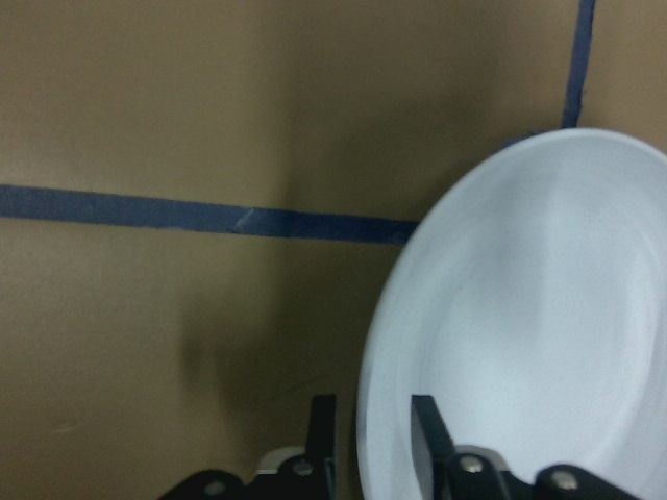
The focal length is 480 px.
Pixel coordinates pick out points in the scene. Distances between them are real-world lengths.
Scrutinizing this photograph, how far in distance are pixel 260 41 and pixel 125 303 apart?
104 millimetres

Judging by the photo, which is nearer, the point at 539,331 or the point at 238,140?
the point at 238,140

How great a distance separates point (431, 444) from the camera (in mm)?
127

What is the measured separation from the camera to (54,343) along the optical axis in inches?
6.40

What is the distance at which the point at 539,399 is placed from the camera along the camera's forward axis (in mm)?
210

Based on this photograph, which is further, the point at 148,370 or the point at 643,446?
the point at 643,446

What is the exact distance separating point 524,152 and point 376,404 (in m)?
0.106

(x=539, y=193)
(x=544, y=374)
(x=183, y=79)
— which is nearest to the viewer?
(x=183, y=79)

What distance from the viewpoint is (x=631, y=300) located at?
0.219 metres

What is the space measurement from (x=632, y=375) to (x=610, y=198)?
0.088 meters

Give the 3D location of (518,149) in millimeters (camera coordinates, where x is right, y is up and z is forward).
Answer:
(65, 37, 173)

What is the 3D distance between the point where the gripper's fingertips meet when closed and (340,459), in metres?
0.038

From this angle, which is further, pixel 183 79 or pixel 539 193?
pixel 539 193

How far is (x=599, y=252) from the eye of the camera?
208 millimetres

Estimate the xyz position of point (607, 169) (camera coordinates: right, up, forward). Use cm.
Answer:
(10.6, 3.2, 18.9)

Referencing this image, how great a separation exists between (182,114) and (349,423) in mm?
133

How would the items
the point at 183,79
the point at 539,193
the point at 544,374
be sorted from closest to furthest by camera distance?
1. the point at 183,79
2. the point at 539,193
3. the point at 544,374

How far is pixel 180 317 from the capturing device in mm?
174

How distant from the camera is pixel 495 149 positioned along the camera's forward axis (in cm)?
21.0

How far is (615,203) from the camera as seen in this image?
199mm

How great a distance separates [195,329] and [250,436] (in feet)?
0.157

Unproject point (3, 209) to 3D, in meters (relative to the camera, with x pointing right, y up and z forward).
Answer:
(-0.106, 0.013, 0.153)

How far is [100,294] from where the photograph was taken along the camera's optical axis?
0.542ft

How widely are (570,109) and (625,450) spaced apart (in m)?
0.160

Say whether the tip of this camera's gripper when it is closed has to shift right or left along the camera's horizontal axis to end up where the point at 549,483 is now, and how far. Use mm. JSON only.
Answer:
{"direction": "right", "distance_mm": 34}

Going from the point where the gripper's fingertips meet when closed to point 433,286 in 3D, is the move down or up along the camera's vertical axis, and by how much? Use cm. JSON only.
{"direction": "up", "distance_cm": 4.4}

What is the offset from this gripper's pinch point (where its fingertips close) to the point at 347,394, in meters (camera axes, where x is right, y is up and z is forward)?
(-0.008, -0.001, 0.038)
